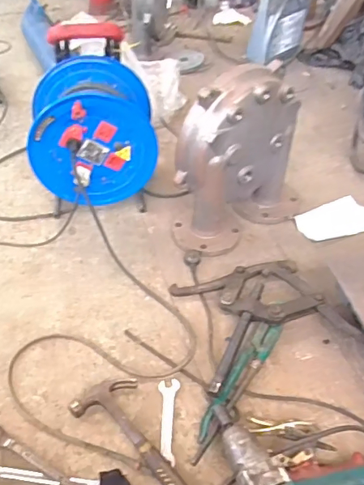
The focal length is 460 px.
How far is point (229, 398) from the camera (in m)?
0.869
